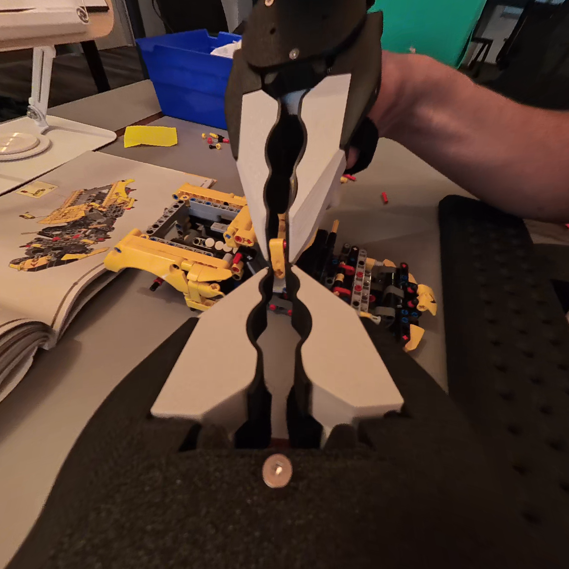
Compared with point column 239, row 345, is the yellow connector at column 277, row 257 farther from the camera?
yep

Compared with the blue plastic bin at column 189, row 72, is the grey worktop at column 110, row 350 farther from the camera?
nope

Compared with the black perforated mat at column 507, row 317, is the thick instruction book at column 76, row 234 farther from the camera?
yep

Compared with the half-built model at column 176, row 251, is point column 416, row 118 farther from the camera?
yep

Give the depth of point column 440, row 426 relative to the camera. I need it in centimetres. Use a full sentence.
Looking through the camera, point column 440, row 426 is about 6 cm away.

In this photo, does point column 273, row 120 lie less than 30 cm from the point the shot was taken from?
yep

